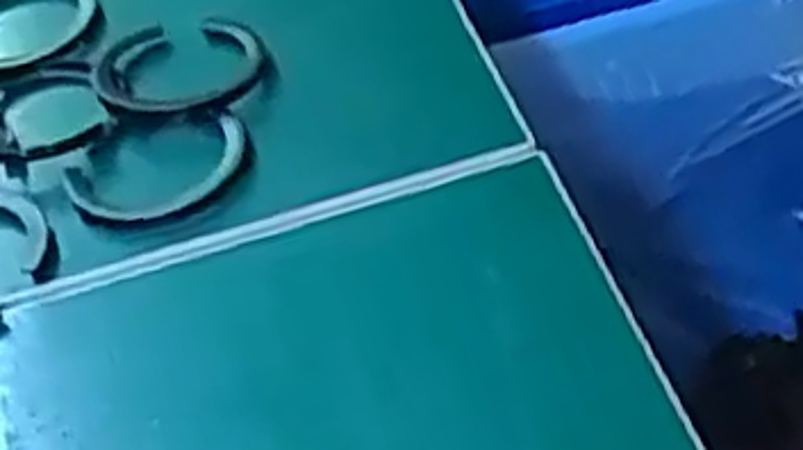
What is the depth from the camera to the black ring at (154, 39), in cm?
42.4
